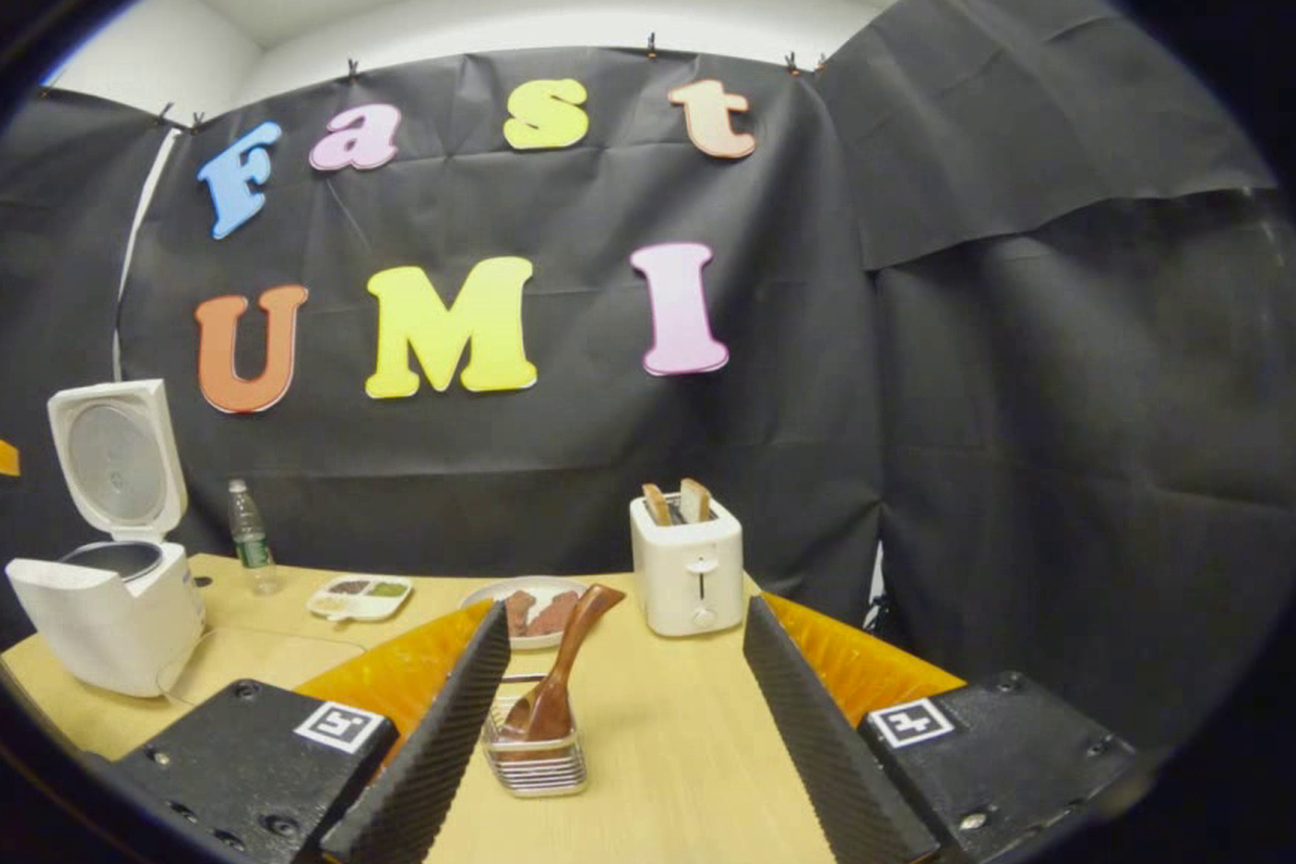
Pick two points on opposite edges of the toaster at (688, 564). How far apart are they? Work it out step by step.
Actual span ≈ 13.3 cm
Endpoints: (635, 569), (741, 560)
Span in the image = √((741 − 635)² + (569 − 560)²) = 106 px
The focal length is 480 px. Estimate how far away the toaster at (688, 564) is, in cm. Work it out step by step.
Distance = focal length × actual span ÷ span in the image = 480 × 13.3 ÷ 106 = 60.2 cm
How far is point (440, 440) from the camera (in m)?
0.96
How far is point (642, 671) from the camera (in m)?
0.49
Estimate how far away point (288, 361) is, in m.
0.91
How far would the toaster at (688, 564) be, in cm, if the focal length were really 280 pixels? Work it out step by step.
Distance = focal length × actual span ÷ span in the image = 280 × 13.3 ÷ 106 = 35.1 cm
